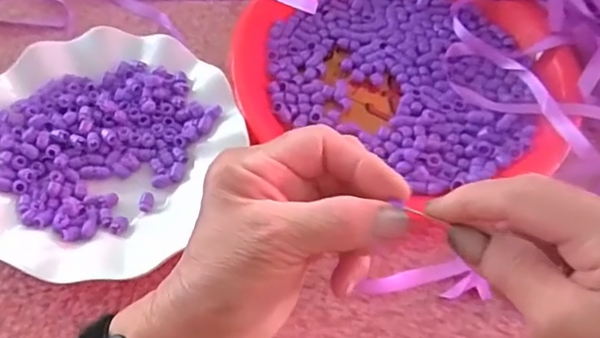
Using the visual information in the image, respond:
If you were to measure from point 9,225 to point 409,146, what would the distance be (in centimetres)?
25.9

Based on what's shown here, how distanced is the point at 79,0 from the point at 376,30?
23.4 cm

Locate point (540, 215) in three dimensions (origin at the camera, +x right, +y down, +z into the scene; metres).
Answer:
(0.091, 0.018, 0.235)

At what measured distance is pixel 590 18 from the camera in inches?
17.00

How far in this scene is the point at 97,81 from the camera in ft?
1.310

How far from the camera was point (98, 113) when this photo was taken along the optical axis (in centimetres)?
38.4

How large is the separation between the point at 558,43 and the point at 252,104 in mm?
223

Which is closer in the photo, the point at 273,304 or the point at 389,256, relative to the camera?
the point at 273,304

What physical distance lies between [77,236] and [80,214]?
0.048ft

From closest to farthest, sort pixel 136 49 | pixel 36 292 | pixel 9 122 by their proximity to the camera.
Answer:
1. pixel 36 292
2. pixel 9 122
3. pixel 136 49

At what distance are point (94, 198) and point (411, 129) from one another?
21.4 cm

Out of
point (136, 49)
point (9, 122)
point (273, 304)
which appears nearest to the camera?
point (273, 304)

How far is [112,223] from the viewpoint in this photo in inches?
13.82

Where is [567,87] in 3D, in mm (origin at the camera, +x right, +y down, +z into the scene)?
(180, -55, 427)

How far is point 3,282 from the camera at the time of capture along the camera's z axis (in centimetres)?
33.4

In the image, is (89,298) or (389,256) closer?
(89,298)

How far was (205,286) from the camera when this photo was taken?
0.252 meters

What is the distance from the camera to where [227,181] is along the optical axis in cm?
26.6

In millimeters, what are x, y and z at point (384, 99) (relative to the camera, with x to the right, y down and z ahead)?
(58, -49, 427)

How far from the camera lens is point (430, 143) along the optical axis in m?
0.401

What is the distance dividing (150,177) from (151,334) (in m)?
0.138

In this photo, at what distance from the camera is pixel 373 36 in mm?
447

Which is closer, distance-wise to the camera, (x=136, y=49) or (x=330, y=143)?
(x=330, y=143)
